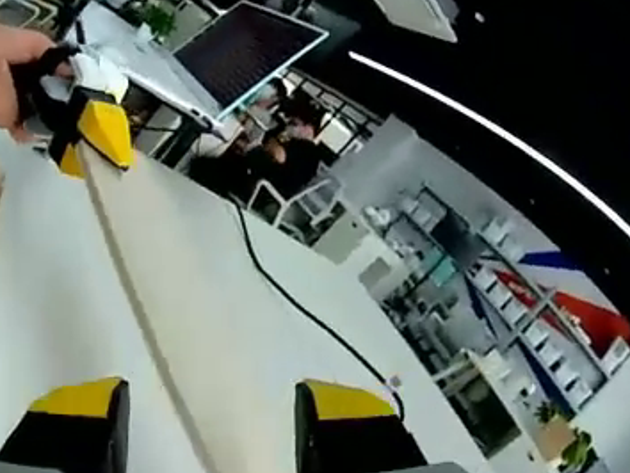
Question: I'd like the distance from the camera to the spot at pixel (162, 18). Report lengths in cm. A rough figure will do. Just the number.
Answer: 262

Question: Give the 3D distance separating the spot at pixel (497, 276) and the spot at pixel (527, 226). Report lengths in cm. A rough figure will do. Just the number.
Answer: 82

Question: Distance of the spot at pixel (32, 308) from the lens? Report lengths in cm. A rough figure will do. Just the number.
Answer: 19

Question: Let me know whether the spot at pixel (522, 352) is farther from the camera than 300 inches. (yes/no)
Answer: no

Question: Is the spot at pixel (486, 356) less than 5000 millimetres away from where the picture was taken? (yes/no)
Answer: yes

